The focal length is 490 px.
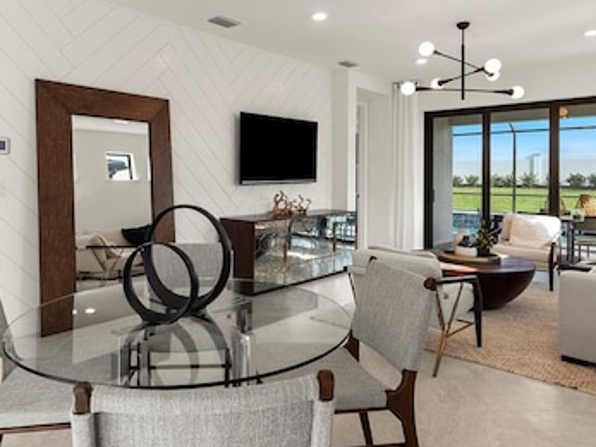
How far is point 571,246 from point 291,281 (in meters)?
3.58

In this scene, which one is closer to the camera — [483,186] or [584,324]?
[584,324]

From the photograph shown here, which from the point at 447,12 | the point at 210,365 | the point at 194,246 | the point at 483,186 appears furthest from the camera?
the point at 483,186

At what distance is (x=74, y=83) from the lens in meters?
3.60

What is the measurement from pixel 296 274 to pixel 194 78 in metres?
2.37

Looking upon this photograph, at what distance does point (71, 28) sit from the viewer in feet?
11.6

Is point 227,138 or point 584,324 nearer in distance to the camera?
point 584,324

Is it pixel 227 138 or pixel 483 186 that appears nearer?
pixel 227 138

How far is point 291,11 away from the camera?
4053 mm

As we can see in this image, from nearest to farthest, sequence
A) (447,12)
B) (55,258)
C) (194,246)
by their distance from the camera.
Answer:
(194,246) → (55,258) → (447,12)

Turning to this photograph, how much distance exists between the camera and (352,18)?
4.29 meters

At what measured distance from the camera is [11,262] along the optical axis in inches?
131

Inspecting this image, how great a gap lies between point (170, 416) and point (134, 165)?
3.39m

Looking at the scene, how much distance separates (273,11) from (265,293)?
257cm

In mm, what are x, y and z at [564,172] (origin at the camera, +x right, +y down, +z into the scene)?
(3449, -699, 6699)

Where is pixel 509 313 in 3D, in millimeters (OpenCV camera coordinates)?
(1830, 768, 4575)

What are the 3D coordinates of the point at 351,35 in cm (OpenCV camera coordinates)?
(52, -192, 485)

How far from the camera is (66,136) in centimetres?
351

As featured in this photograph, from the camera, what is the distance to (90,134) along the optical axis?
3.70 metres

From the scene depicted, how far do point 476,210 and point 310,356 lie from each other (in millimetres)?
6364

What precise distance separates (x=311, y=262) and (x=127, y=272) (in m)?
3.85

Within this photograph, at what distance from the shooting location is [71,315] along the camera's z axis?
7.18 feet

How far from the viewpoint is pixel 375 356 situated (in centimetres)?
353
